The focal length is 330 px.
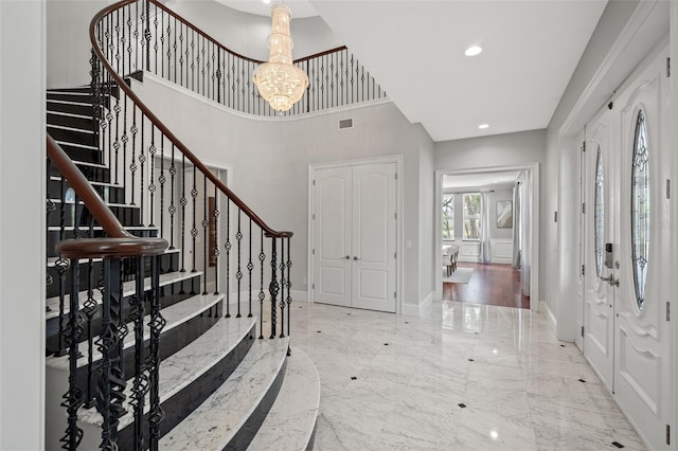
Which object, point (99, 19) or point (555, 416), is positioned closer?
point (555, 416)

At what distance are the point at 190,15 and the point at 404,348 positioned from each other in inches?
279

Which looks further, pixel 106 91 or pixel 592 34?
pixel 106 91

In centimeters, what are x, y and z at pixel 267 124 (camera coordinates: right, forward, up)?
(-131, 594, 185)

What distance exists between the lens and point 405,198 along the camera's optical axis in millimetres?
4984

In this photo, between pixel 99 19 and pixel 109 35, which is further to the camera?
pixel 109 35

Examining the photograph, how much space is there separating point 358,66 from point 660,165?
5.01m

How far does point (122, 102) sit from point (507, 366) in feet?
17.4

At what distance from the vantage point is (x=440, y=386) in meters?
2.81

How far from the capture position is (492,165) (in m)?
5.39

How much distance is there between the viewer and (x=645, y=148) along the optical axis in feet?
7.00

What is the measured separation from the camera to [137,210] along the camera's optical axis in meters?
3.04

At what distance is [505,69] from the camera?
315 cm

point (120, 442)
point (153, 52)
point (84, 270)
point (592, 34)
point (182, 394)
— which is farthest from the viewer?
point (153, 52)

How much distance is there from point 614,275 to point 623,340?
0.49 metres

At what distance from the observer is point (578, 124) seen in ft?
11.4

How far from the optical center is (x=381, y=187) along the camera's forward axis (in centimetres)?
514

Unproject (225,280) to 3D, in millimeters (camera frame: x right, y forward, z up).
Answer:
(-1985, 5668, -951)

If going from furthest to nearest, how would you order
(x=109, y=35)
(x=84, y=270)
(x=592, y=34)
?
(x=109, y=35), (x=592, y=34), (x=84, y=270)

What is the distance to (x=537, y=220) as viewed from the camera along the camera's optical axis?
511cm

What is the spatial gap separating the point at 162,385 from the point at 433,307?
455 centimetres

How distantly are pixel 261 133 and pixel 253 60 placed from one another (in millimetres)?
1288

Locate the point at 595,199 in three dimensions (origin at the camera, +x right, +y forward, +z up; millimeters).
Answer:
(2507, 3174, 253)
